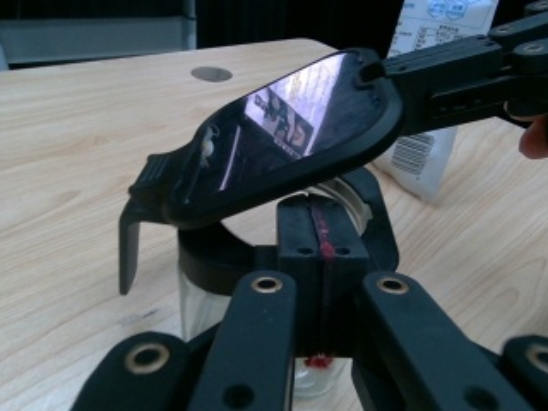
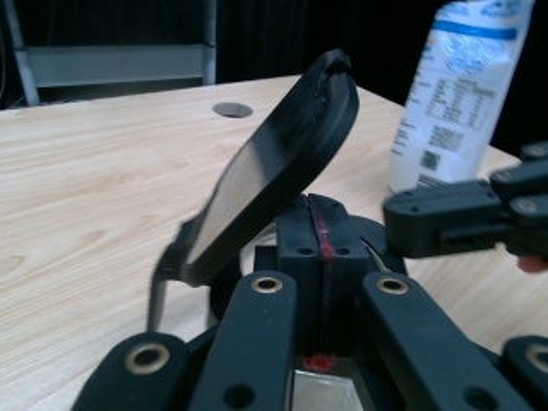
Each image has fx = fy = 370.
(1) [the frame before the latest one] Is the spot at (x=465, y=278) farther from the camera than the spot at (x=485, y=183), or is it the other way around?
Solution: spot at (x=485, y=183)
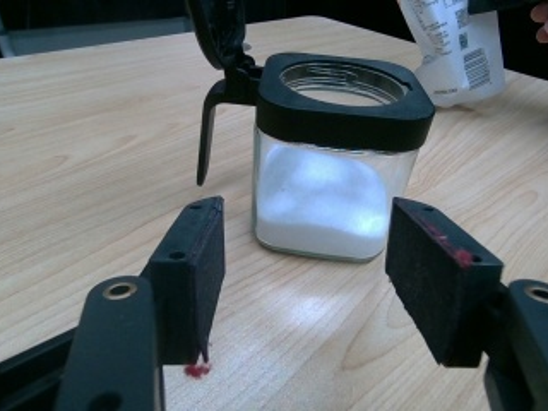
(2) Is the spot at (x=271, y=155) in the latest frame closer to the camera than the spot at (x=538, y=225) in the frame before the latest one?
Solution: No.
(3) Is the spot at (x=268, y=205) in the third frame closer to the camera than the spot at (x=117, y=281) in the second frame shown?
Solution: Yes.
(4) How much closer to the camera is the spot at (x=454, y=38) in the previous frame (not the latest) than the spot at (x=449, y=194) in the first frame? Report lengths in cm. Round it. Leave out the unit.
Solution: 4
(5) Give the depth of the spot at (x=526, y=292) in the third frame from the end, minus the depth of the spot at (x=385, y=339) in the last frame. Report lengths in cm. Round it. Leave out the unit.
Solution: 7
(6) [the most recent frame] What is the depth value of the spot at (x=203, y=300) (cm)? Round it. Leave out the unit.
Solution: 8
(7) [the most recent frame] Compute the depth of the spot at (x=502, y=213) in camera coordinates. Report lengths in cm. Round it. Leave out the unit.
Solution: 23
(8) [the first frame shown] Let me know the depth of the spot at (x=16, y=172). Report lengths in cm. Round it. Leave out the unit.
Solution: 26
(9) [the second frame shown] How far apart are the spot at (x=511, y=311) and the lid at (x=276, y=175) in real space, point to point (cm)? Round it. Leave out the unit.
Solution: 24
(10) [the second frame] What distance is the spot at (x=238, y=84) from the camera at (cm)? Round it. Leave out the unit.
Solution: 54
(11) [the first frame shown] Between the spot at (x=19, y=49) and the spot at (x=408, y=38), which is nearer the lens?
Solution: spot at (x=408, y=38)
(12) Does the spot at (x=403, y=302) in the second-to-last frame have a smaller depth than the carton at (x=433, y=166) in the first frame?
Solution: Yes.
